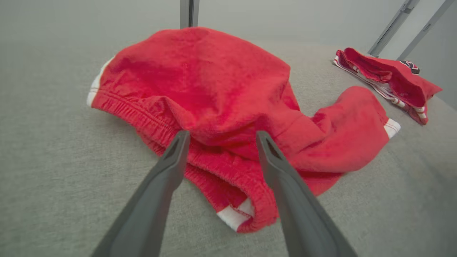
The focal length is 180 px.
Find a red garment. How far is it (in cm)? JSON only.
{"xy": [194, 81], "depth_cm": 15.4}
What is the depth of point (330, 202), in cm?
17.0
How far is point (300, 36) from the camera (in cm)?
80.1
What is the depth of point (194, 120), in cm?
14.1
